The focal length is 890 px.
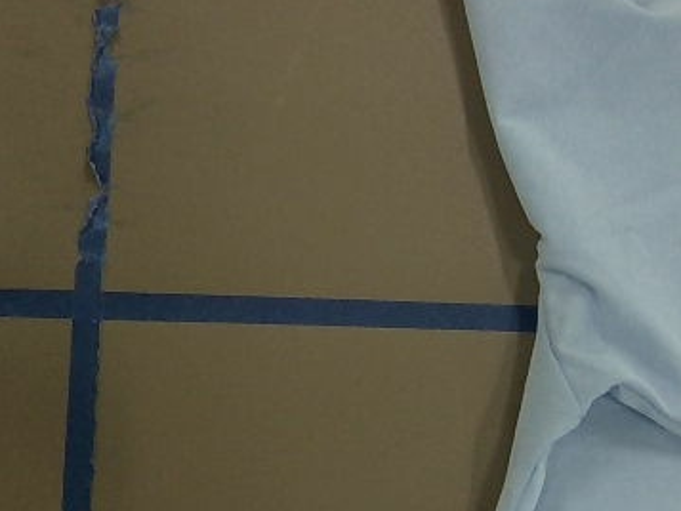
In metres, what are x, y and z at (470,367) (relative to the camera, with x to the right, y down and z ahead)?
(0.047, 0.040, 0.320)

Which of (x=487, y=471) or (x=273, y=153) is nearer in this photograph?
(x=487, y=471)

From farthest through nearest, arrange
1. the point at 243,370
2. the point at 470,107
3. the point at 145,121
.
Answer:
the point at 470,107 → the point at 145,121 → the point at 243,370

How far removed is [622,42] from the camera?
0.375m

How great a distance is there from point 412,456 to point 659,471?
9.1 cm

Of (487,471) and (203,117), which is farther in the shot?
(203,117)

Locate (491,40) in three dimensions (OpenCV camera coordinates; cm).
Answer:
(5.9, -8.4, 36.1)

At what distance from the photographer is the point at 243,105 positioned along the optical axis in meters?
0.335

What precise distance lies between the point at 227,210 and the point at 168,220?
0.070 ft

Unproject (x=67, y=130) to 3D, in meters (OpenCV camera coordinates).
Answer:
(-0.097, -0.045, 0.319)

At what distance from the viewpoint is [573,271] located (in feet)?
1.080

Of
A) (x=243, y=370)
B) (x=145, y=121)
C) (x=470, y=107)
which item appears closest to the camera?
(x=243, y=370)

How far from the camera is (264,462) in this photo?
0.968ft

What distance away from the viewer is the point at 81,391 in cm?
29.1

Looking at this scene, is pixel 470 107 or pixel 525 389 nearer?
pixel 525 389

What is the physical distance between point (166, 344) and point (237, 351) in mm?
24

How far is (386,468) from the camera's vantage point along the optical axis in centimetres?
30.2

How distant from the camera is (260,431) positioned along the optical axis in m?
0.298

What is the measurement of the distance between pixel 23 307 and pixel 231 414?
0.079 meters

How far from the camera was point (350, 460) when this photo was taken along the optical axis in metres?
0.301

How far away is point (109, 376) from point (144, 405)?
0.050 ft

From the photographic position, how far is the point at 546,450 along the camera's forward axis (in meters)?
0.309

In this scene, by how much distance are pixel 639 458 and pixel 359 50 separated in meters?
0.185
